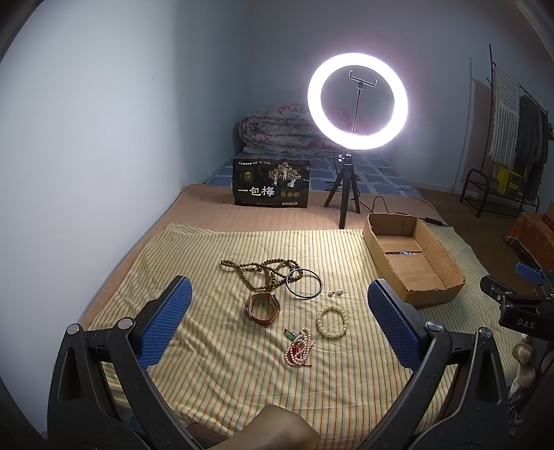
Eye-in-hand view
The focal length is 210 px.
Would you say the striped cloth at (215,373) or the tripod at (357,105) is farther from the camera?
The tripod.

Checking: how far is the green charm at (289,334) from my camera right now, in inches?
11.8 inches.

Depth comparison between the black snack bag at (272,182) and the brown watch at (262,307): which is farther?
The black snack bag.

